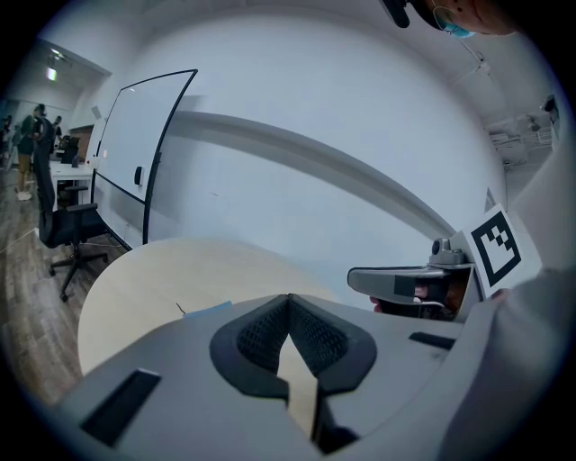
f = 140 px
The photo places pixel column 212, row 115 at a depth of 704 millimeters.
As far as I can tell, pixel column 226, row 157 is 890 millimeters from the camera.
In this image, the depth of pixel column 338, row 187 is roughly 910 millimeters.
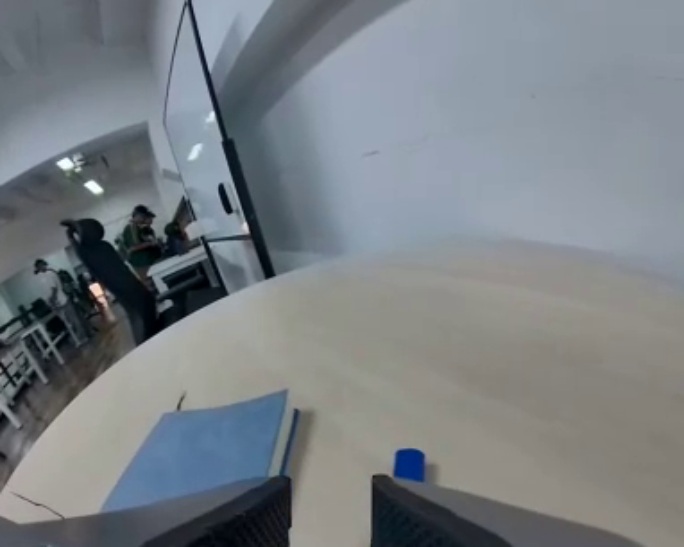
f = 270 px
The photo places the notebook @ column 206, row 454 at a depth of 159 millimeters.
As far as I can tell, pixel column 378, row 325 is 314 millimeters from the camera.
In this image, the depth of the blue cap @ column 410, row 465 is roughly 127 millimeters.
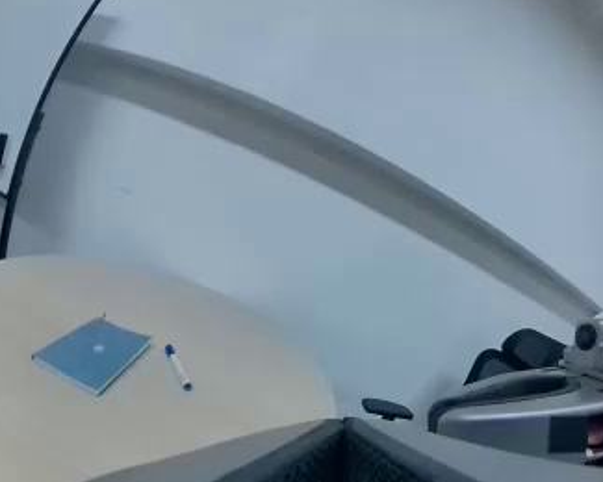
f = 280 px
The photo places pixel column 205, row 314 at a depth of 961 millimeters.
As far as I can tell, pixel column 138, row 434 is 372 millimeters from the camera.
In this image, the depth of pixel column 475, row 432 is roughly 99 millimeters.
